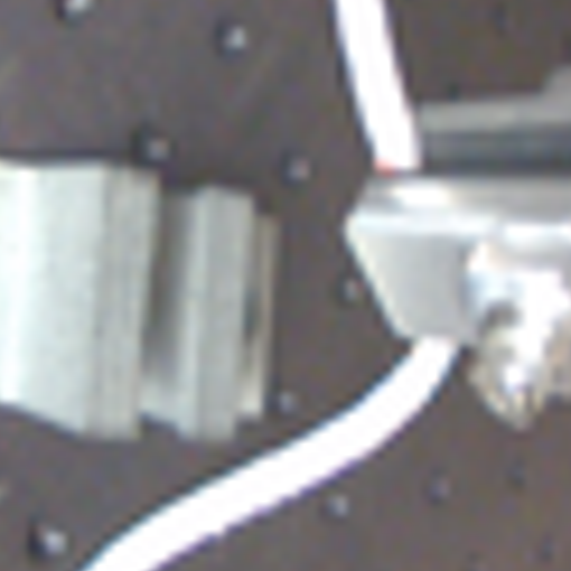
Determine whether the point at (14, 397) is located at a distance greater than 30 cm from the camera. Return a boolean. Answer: false
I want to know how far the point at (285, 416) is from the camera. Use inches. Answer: 8.0 in or so.
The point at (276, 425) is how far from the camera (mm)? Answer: 202 mm from the camera.
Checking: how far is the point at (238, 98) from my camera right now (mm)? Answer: 192 mm, roughly.
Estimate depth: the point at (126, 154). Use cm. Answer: 17.6 cm or so.
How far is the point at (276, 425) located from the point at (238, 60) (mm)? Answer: About 56 mm apart.
